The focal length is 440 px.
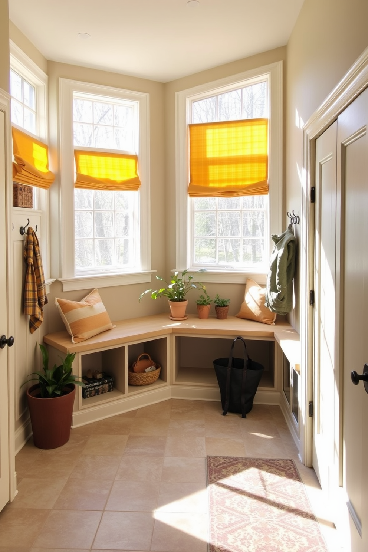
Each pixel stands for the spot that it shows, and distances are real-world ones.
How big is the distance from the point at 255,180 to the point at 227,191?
304mm

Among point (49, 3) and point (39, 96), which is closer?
point (49, 3)

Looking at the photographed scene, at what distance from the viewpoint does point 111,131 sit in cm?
445

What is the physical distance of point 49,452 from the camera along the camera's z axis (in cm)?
317

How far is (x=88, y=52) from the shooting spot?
3.90 m

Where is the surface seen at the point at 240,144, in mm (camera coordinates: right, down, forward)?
(558, -1292, 4324)

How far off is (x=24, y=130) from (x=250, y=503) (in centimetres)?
324

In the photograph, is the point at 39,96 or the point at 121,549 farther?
the point at 39,96

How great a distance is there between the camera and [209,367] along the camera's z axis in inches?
180

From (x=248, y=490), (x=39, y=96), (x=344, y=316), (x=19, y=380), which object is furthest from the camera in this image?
(x=39, y=96)

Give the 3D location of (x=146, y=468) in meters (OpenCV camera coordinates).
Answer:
(-0.25, 1.29, 2.95)

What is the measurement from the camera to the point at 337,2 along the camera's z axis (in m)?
2.25

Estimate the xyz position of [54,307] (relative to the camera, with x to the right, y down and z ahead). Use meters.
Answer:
(-1.18, 0.29, 4.04)

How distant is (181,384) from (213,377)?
32cm

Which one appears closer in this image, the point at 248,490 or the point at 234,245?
the point at 248,490

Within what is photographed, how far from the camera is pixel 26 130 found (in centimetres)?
373

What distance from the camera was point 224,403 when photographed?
3.80 m

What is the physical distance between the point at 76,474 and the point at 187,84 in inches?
146

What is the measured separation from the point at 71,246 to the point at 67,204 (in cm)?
39

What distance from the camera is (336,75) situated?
226 centimetres

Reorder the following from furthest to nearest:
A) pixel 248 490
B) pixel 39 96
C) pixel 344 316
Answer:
pixel 39 96
pixel 248 490
pixel 344 316

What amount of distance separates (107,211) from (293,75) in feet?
6.93

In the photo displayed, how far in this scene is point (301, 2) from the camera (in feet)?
10.3
